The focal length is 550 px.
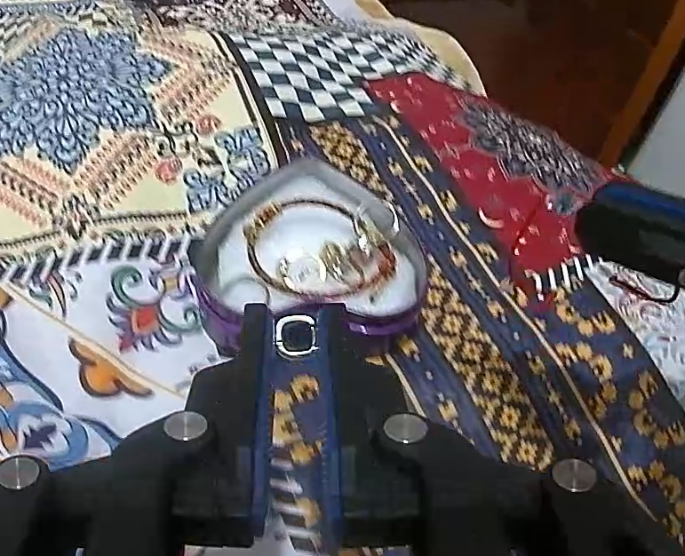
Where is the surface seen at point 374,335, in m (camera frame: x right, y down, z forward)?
(0.013, 0.024, 0.229)

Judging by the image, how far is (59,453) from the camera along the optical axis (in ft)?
0.580

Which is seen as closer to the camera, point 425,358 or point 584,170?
point 425,358

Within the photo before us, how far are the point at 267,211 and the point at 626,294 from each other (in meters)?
0.201

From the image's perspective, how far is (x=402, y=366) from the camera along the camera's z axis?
0.792ft

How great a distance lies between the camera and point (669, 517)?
203mm

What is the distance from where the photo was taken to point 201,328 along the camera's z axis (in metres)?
0.244

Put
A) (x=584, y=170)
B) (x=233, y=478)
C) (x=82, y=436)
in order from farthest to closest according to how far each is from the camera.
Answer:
1. (x=584, y=170)
2. (x=82, y=436)
3. (x=233, y=478)

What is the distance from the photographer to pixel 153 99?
11.65 inches

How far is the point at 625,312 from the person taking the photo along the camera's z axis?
269mm

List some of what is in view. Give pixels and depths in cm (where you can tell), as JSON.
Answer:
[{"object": "patchwork bedspread", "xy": [85, 110], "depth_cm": 28.0}, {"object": "small silver square ring", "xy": [298, 337]}, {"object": "purple heart-shaped tin", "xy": [316, 266], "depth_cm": 24.5}]

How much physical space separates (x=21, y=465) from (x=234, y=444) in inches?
1.31

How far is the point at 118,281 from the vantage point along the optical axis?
0.241 metres

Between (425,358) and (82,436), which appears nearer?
(82,436)

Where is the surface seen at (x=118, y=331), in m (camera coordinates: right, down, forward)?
(-0.098, 0.026, 0.228)

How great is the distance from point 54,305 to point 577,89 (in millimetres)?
1963

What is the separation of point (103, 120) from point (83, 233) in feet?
0.251

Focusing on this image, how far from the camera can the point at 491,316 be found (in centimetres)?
26.2
